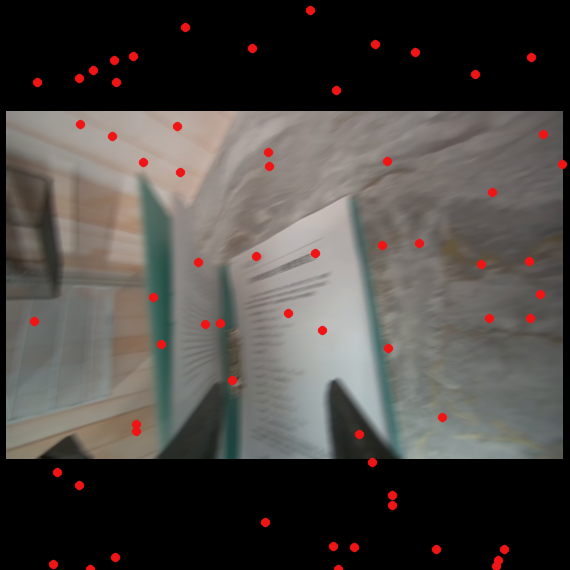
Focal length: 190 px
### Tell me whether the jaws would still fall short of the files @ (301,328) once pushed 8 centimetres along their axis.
yes

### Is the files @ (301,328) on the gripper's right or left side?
right

